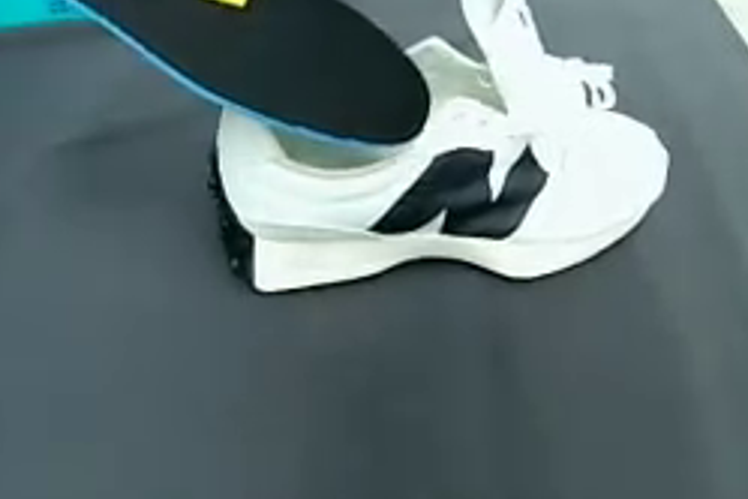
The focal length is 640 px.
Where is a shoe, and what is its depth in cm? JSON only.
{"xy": [524, 178], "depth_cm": 35.0}
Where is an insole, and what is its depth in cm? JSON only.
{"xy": [295, 58], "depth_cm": 27.4}
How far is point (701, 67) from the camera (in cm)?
56.0
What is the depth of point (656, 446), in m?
0.342
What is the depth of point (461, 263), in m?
0.390
